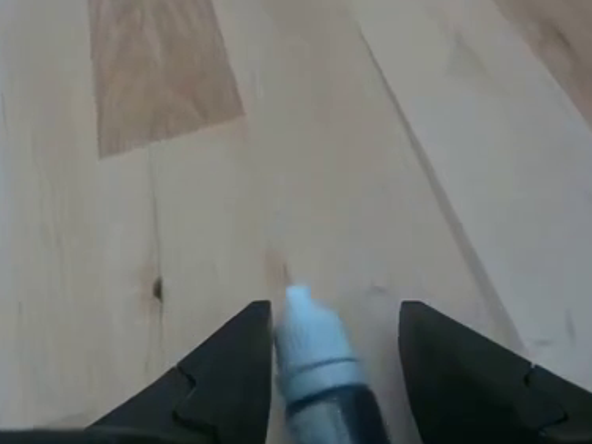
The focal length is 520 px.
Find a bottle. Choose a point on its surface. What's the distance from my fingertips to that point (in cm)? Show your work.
Where the fingertips would meet: at (336, 320), depth ~ 10.9 cm
Bottle: at (333, 411), depth ~ 10.0 cm
Forward = object depth - fingertip depth = 10.0 - 10.9 = -0.9 cm
Right of the fingertips ~ -0.1 cm
Down from the fingertips ~ 1.7 cm
Straight-line distance = sqrt(forward**2 + right**2 + down**2) = sqrt((-0.9)**2 + (-0.1)**2 + 1.7**2) = 1.9 cm
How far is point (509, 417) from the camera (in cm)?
6.3
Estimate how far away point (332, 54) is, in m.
0.16
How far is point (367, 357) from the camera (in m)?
0.11
